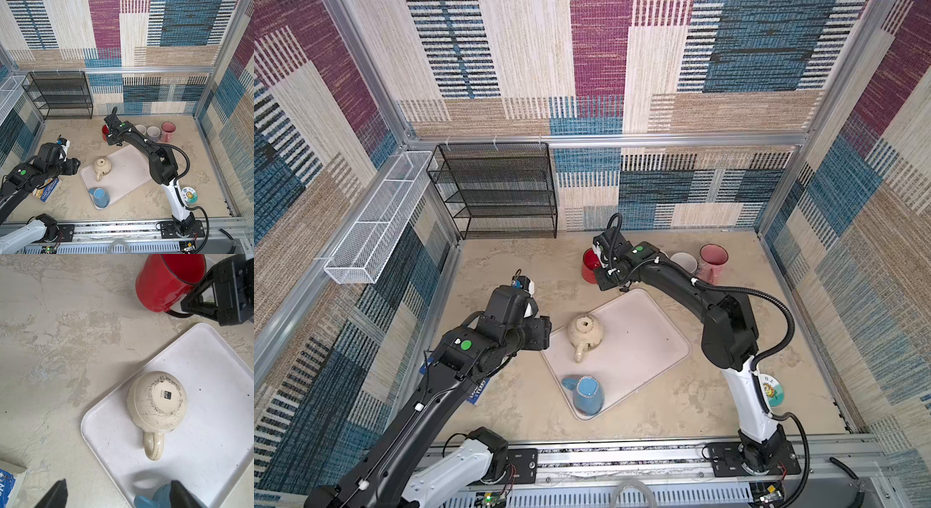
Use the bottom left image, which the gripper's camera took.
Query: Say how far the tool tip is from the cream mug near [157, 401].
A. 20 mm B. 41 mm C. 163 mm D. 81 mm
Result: C. 163 mm
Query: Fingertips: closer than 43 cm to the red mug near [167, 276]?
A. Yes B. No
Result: A. Yes
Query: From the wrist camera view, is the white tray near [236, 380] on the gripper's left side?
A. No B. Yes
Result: A. No
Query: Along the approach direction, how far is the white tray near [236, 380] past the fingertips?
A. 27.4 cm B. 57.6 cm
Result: A. 27.4 cm
